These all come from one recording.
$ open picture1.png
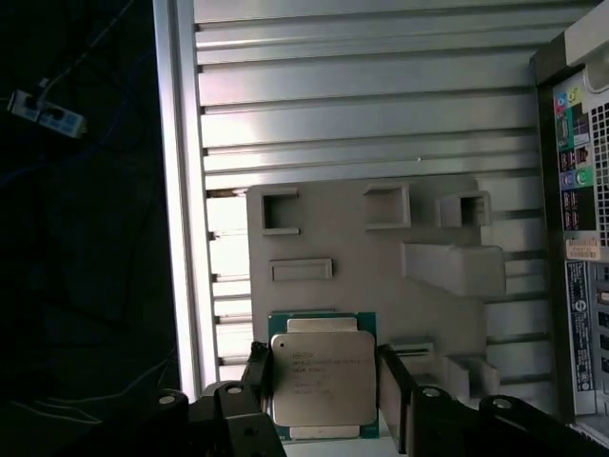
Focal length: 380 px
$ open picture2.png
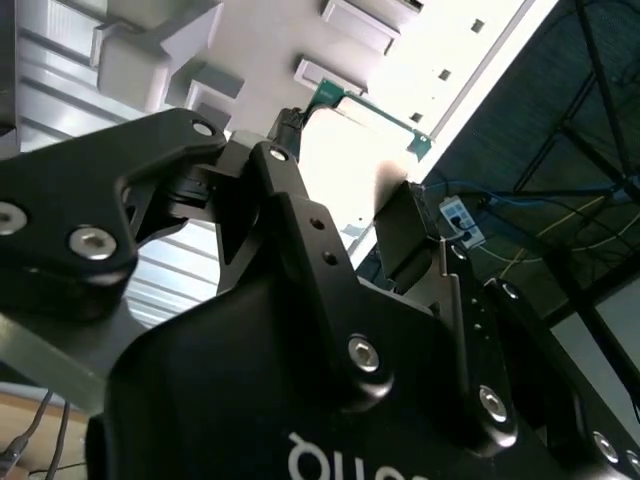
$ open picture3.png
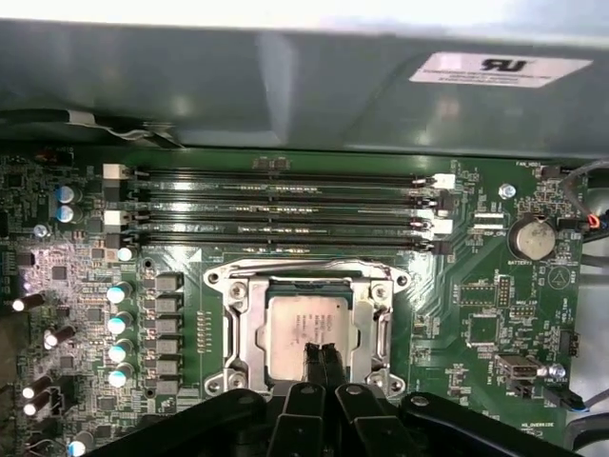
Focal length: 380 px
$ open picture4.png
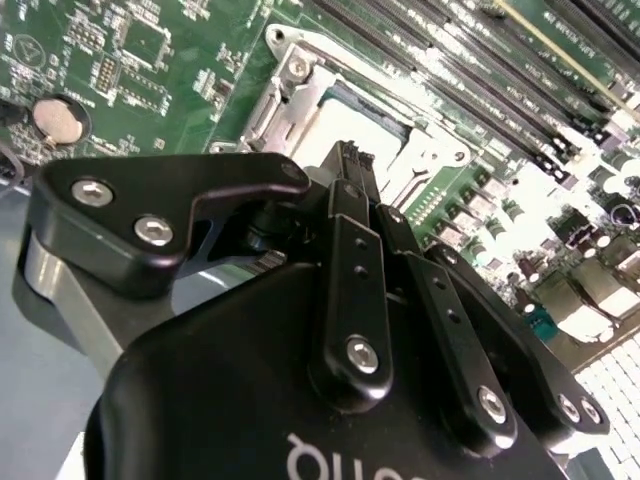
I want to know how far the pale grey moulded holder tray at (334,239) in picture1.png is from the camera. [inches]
13.6in
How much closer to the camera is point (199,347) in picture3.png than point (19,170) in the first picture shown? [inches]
37.5in
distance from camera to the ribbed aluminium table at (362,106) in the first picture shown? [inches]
13.8in
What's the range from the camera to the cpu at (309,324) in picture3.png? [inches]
7.3in
